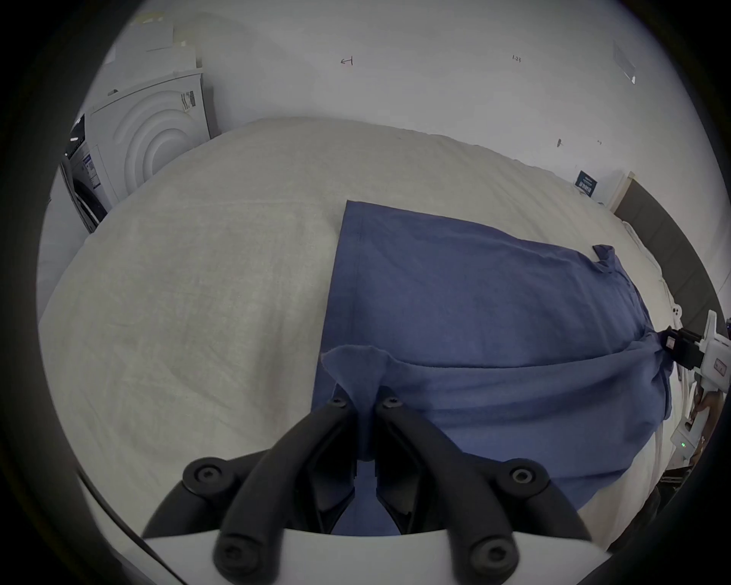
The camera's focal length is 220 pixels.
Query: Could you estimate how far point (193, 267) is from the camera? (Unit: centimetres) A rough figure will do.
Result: Point (193, 267) sits about 17 centimetres away.
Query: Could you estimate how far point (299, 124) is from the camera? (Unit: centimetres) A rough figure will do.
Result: Point (299, 124) sits about 54 centimetres away.
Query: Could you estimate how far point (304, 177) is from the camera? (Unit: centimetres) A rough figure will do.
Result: Point (304, 177) sits about 27 centimetres away.
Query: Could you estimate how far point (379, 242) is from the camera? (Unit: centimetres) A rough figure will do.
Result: Point (379, 242) sits about 19 centimetres away.
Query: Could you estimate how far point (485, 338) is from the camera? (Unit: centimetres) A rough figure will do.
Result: Point (485, 338) sits about 15 centimetres away.
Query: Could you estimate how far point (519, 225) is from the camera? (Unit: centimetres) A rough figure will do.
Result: Point (519, 225) sits about 26 centimetres away.
